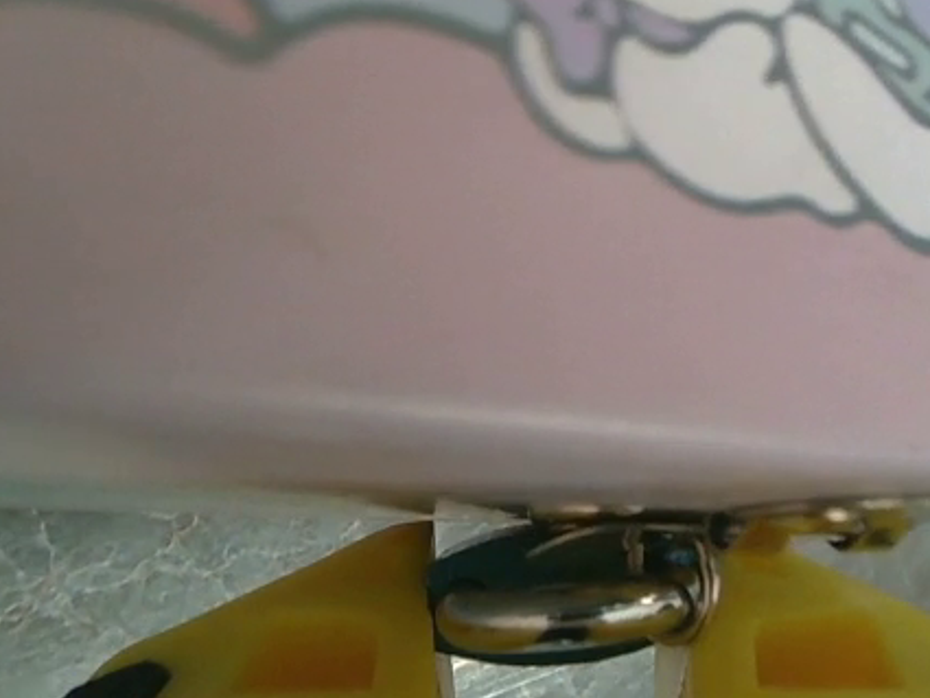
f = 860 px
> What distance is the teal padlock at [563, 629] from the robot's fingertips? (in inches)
1.2 inches
